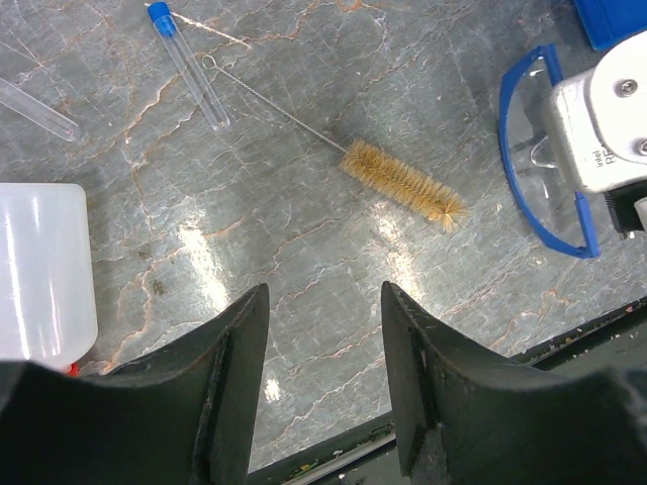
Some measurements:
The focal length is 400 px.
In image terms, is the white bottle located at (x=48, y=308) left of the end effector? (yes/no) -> Yes
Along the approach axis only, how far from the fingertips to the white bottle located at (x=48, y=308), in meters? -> 0.033 meters
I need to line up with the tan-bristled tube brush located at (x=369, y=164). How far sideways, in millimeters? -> Right: 29 millimeters
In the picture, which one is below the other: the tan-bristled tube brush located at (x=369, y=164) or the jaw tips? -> The jaw tips
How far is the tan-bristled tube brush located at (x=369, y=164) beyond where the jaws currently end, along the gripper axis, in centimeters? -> 13.4 centimeters
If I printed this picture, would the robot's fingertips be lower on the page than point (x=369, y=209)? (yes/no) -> Yes
